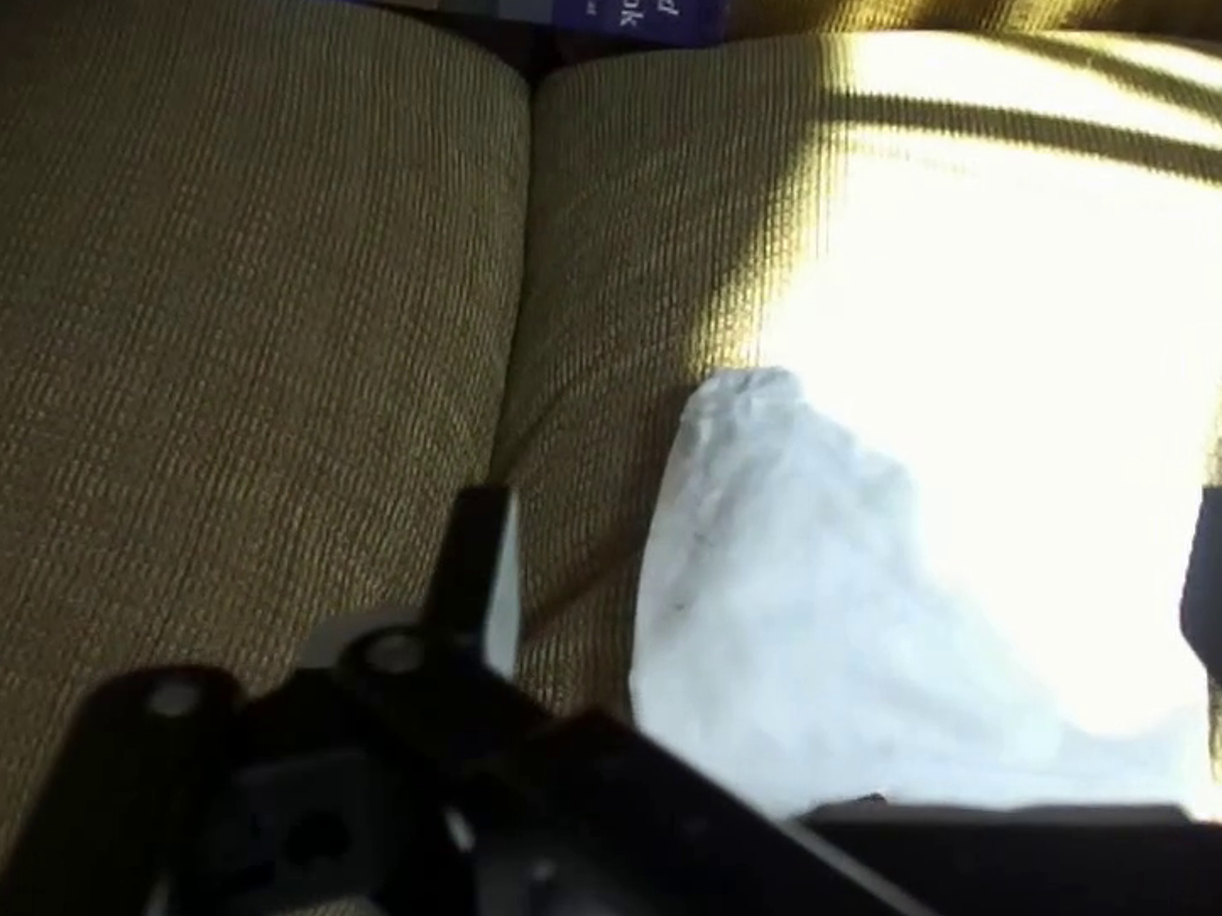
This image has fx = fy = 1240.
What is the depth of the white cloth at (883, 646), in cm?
38.5
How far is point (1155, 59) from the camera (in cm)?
55.8
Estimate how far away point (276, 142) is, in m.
0.510
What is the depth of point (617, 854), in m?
0.083
